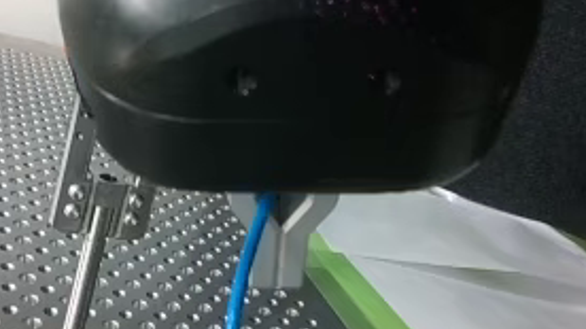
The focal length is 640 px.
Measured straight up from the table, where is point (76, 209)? approx. 11.1 centimetres
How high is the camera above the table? approx. 20.7 centimetres
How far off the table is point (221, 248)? approx. 0.0 centimetres
